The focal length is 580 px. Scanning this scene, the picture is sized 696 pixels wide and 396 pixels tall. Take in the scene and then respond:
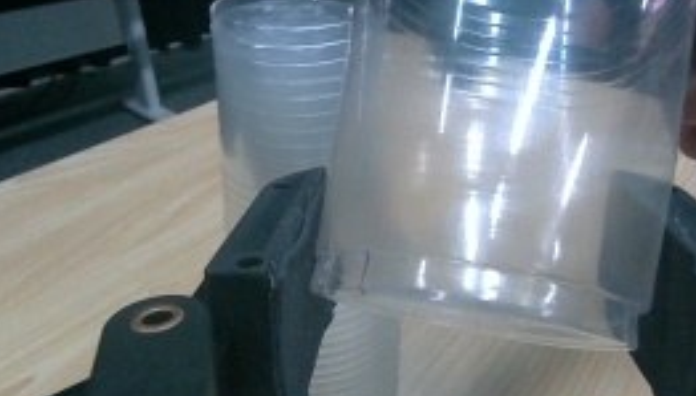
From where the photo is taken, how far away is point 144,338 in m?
0.068

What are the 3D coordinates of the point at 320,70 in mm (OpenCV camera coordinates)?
(-8, -36, 167)

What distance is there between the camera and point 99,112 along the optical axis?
1928mm

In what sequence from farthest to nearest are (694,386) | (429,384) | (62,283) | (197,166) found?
(197,166)
(62,283)
(429,384)
(694,386)

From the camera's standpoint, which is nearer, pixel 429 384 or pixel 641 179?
pixel 641 179

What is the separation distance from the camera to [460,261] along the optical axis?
0.069 metres

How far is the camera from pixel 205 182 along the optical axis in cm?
44.7

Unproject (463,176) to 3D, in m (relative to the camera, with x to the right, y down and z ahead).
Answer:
(0.014, -0.003, 0.071)

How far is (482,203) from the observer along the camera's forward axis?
7.0 cm

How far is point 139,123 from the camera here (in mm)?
1859

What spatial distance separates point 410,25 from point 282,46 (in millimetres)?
93

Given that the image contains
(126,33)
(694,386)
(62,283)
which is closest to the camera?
(694,386)

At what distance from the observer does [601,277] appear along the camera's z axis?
69 millimetres

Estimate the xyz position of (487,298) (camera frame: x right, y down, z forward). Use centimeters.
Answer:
(1.7, 1.2, 6.8)

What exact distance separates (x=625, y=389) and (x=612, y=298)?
24.1 centimetres

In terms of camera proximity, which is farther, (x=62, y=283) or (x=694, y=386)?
(x=62, y=283)

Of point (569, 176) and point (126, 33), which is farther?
point (126, 33)

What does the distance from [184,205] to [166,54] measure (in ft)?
7.048

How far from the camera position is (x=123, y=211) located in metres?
0.418

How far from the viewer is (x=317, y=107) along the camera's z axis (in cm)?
17.1

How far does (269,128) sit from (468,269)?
0.382 ft

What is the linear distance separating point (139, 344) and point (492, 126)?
1.91 inches

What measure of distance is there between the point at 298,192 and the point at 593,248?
46 millimetres
